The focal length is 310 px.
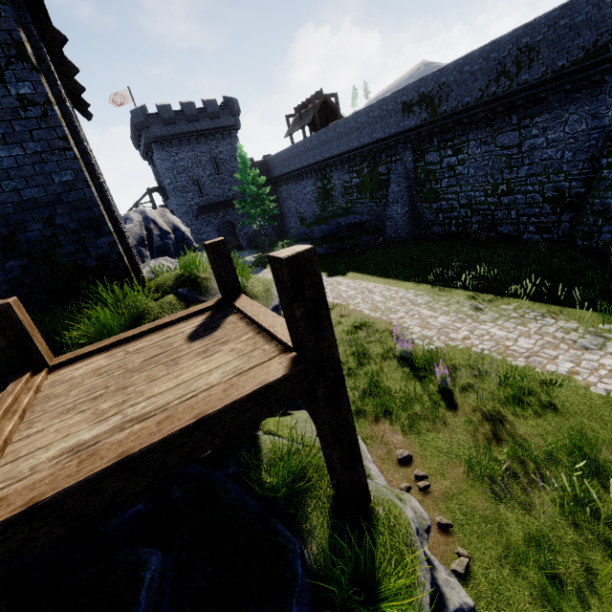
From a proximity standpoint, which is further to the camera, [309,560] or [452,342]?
[452,342]

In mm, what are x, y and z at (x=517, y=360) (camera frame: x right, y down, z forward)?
(5694, 1453, 8227)

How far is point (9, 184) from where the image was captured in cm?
569

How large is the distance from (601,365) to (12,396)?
11.2 metres

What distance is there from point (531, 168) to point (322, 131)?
62.5 feet

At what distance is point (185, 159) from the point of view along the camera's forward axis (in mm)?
35250

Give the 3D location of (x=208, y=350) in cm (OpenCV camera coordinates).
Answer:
(-122, 56, 384)

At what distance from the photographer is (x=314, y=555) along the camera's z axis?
126 inches

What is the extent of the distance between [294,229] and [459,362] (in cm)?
3731

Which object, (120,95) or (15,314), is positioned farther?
(120,95)

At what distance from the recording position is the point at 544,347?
27.9 ft

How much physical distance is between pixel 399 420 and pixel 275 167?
3939 centimetres

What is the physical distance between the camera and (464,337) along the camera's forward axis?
9.79 meters

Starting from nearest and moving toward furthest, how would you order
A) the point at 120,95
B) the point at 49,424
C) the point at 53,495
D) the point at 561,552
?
the point at 53,495 < the point at 49,424 < the point at 561,552 < the point at 120,95

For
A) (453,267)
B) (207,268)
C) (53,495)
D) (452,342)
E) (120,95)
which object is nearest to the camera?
(53,495)

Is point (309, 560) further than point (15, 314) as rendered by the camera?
No

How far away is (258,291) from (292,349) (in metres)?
4.84

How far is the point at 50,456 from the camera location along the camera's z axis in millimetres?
2611

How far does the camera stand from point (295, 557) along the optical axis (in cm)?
298

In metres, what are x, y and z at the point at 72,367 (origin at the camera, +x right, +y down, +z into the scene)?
(-3.35, 0.88, 4.38)

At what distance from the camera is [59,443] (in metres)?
2.76

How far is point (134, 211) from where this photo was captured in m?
14.7

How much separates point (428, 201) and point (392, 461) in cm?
2105
